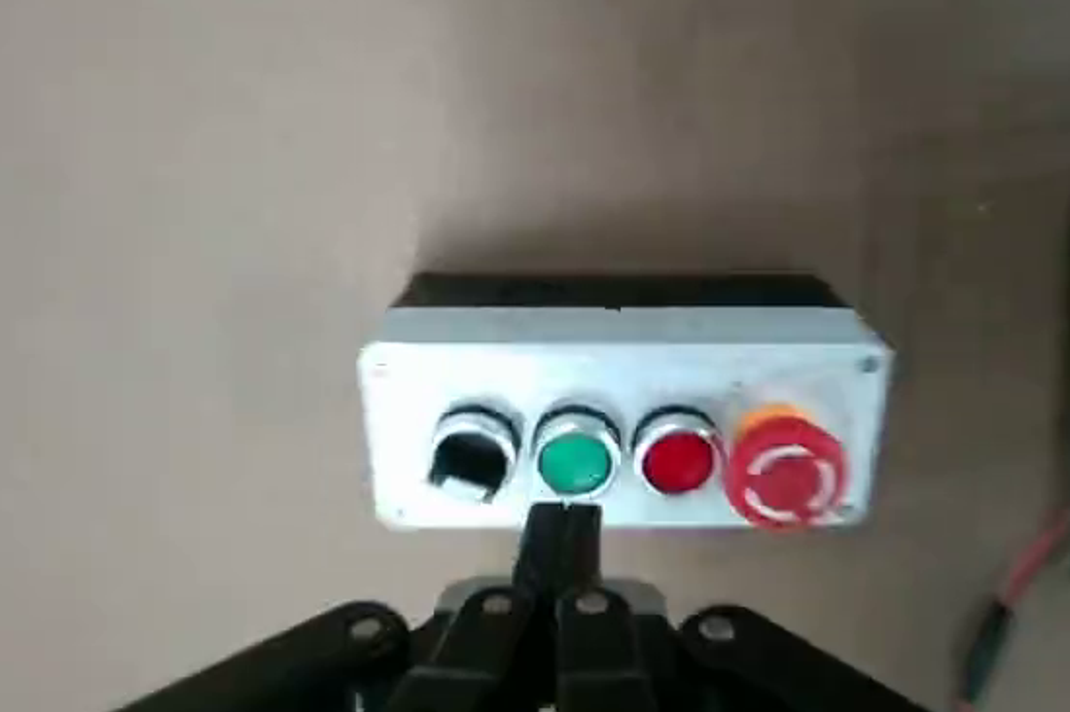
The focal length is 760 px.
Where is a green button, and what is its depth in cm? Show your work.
Position in the image: (576, 462)
Edges: (545, 478), (606, 448)
Size in pixels = sqrt((606 - 545)^2 + (478 - 448)^2) = 68 px
Physical size: about 2.2 cm
Distance from the camera = focal length * physical size / size in pixels = 760 * 2.2 / 68 = 24.6 cm
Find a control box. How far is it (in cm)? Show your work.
Position in the image: (718, 399)
Edges: (364, 401), (884, 401)
Size in pixels = 884 - 364 = 520 px
Physical size: about 17.0 cm
Distance from the camera = focal length * physical size / size in pixels = 760 * 17.0 / 520 = 24.8 cm
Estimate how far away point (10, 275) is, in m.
0.293
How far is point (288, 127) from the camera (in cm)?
27.6
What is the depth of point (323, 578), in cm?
35.0
